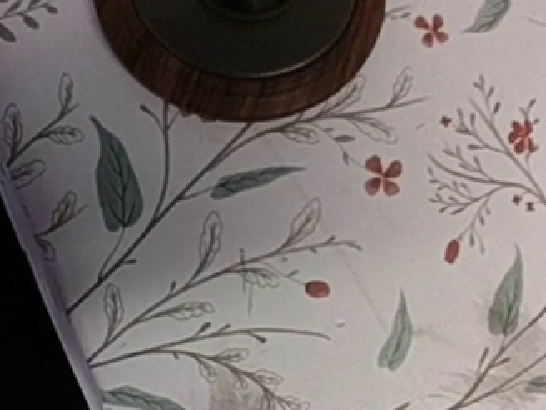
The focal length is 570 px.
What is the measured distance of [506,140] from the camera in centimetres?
19.2

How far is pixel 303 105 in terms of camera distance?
0.174 meters

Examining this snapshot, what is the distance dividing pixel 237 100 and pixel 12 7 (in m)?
0.078

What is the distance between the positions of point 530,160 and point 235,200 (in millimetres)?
109

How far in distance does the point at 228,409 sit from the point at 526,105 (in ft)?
0.489

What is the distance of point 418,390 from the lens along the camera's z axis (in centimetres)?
18.7

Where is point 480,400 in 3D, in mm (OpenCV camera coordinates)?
(78, 70, 192)

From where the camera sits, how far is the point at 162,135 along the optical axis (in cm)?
17.0

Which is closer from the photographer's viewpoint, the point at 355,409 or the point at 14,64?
the point at 14,64

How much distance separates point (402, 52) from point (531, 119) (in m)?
0.056

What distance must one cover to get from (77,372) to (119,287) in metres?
0.029

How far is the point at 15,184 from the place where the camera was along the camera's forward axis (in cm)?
16.2

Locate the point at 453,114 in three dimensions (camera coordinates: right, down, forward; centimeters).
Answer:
(6.2, -3.1, 18.8)

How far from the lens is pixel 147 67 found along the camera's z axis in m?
0.164

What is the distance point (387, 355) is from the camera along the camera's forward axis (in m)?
0.184

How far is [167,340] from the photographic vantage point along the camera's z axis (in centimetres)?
17.1

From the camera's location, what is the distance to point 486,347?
19.2 cm

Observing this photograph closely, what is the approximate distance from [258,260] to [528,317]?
10.4 cm

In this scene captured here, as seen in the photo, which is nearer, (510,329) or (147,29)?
(147,29)

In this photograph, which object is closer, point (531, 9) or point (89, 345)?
point (89, 345)

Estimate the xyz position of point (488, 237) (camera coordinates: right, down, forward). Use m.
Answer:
(0.076, 0.010, 0.191)
